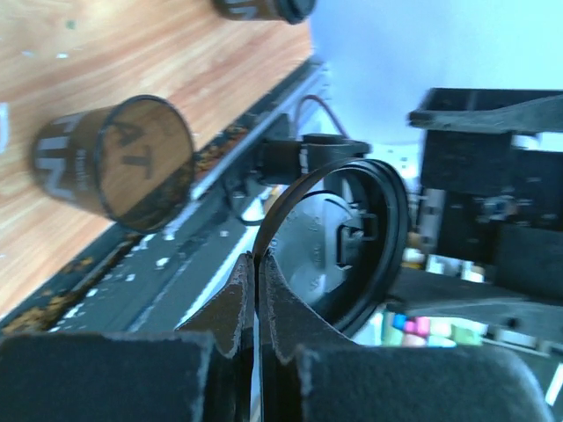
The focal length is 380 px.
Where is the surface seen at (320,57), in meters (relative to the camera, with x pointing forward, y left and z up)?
(0.750, -0.075, 0.300)

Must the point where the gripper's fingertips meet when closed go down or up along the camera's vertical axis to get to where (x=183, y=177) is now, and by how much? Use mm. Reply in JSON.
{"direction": "up", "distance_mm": 44}

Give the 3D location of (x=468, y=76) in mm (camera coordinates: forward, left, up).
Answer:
(667, -319, 231)

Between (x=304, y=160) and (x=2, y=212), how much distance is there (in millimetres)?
337

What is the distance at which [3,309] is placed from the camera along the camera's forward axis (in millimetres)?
253

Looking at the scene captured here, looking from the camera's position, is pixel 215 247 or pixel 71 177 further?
pixel 215 247

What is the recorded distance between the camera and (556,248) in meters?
0.222

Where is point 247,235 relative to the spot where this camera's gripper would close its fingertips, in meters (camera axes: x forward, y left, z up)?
(0.395, 0.040, -0.016)

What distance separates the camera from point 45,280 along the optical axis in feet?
0.913

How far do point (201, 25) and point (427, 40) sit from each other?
42.9cm

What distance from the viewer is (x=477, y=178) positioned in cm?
23.3

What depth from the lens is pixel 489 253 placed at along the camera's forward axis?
0.793 ft

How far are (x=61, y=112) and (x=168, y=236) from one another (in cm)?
16.7

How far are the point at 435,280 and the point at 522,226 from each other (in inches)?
2.45

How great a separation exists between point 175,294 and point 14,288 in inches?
6.94

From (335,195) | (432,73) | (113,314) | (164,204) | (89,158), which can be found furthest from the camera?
(432,73)

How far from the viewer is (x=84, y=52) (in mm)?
288

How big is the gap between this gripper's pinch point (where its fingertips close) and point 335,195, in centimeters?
5.2

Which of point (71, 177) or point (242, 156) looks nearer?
point (71, 177)

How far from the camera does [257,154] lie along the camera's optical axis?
0.536 m

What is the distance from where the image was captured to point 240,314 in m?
0.085

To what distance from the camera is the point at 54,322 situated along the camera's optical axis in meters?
0.295

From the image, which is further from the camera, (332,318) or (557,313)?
(557,313)

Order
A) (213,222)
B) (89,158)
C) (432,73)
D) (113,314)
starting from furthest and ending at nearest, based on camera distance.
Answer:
(432,73) > (213,222) > (113,314) > (89,158)

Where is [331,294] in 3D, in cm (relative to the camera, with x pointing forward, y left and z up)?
(19.0, -2.4, -4.2)

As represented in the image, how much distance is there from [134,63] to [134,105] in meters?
0.119

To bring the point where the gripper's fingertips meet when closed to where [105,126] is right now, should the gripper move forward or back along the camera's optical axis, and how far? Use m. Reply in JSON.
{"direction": "forward", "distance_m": 0.059}
